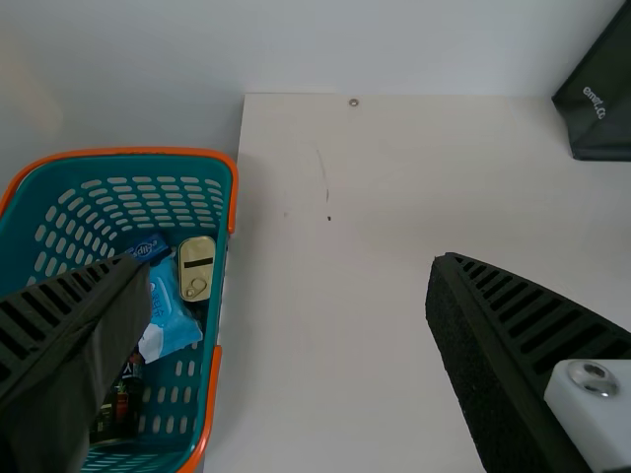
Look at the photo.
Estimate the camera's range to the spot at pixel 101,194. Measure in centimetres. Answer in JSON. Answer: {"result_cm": 54.5}
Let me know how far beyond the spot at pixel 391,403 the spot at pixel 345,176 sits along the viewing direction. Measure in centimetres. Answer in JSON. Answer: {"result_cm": 12.8}
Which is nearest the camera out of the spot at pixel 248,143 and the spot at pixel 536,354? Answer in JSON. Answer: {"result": "spot at pixel 536,354"}
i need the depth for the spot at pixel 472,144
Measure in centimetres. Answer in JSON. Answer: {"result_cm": 55.9}
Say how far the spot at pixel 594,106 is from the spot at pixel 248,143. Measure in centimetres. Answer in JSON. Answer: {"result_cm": 48.0}
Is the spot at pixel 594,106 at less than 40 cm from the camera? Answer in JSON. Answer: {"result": false}
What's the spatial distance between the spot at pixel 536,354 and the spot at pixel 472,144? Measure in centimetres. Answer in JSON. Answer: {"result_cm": 54.0}
